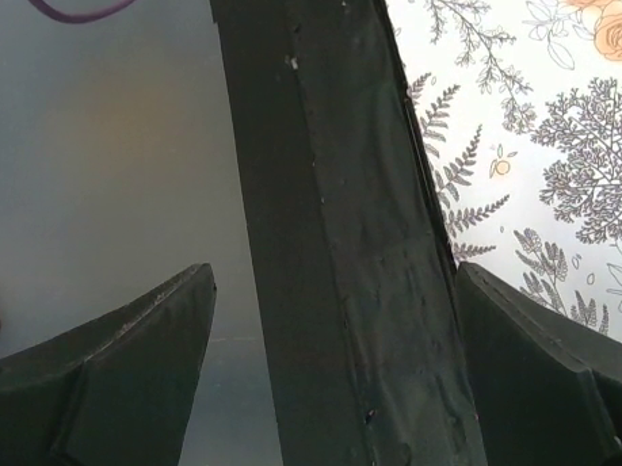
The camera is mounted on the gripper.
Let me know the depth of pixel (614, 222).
Roughly 250 mm
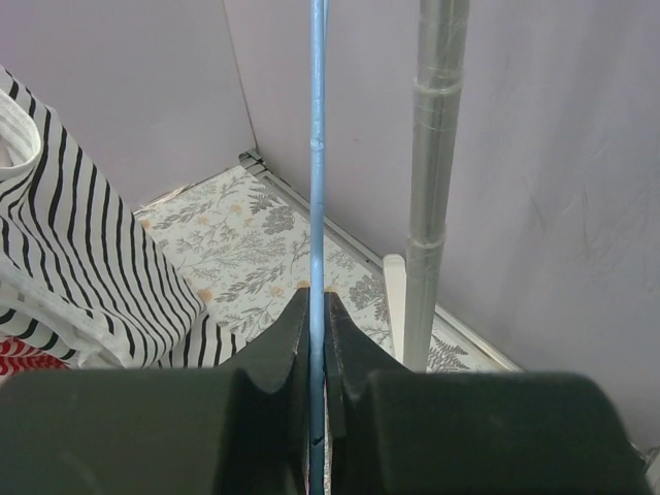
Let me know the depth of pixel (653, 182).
Roughly 276 mm
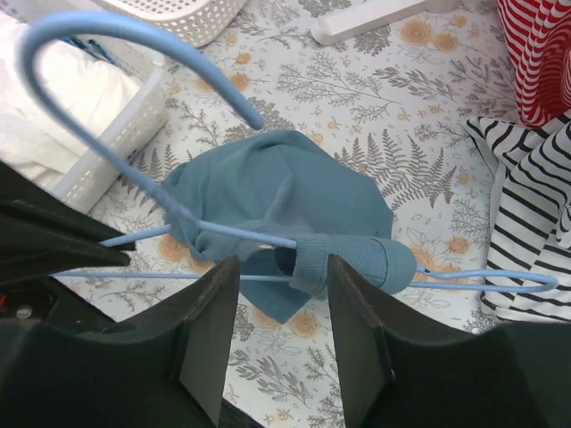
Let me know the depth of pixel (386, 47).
Roughly 469 mm
